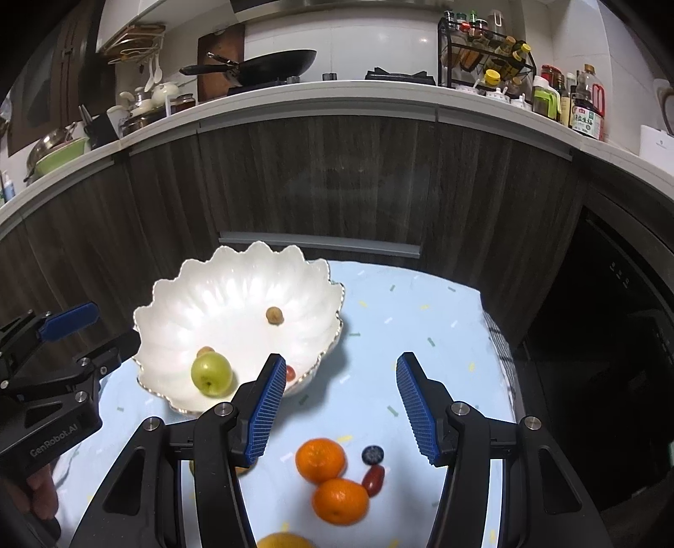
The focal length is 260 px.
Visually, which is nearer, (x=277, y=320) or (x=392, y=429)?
(x=392, y=429)

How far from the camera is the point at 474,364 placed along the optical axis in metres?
0.29

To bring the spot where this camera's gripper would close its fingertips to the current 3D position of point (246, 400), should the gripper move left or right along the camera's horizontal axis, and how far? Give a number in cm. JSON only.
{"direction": "left", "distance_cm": 3.4}

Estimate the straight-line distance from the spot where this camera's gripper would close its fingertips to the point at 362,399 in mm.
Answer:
163

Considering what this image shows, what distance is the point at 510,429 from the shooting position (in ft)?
0.21

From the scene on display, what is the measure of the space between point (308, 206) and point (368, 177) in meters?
0.17

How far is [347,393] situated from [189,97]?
1.35 metres

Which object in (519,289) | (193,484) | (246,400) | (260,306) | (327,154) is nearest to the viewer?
(246,400)

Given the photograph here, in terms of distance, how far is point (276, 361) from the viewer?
0.358ft

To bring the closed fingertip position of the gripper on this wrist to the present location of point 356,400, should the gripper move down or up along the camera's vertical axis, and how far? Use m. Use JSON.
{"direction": "down", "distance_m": 0.083}

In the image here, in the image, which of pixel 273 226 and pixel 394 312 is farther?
pixel 273 226

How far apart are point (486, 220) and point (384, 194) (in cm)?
25.3

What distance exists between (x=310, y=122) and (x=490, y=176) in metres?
0.41

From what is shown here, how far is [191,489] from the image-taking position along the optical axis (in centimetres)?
17.1

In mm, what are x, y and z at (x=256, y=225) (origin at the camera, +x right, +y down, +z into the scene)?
(-232, -180, 676)

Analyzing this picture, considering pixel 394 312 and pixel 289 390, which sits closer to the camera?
pixel 289 390

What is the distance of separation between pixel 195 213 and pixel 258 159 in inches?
11.40

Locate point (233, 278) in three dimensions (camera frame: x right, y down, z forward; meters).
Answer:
(-0.172, -0.021, 0.391)

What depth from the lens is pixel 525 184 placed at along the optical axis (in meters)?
0.45

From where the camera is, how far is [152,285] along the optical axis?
859 millimetres

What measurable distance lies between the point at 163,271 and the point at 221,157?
1.942 ft

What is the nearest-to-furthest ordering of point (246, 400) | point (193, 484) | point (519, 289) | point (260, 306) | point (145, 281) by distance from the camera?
1. point (246, 400)
2. point (193, 484)
3. point (260, 306)
4. point (519, 289)
5. point (145, 281)

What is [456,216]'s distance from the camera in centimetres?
55.0

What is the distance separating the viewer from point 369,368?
0.30 metres

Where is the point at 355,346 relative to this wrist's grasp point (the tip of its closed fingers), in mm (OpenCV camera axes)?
(18, 34, 199)

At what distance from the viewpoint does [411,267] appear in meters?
0.66

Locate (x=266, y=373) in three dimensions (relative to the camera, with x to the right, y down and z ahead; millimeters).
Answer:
(-30, 33, 99)
